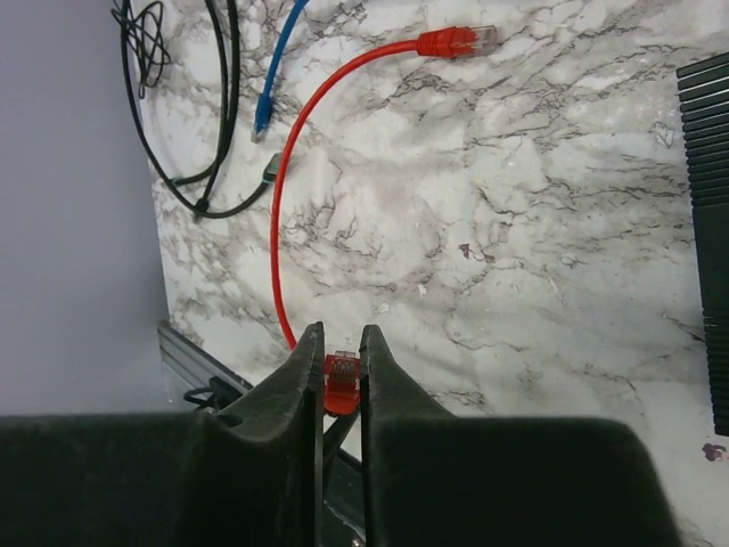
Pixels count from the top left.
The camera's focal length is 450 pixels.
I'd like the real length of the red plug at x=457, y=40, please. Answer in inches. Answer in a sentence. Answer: The actual length of the red plug at x=457, y=40 is close to 1.7 inches.
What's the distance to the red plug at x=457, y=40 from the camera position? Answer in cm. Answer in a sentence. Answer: The depth of the red plug at x=457, y=40 is 23.2 centimetres.
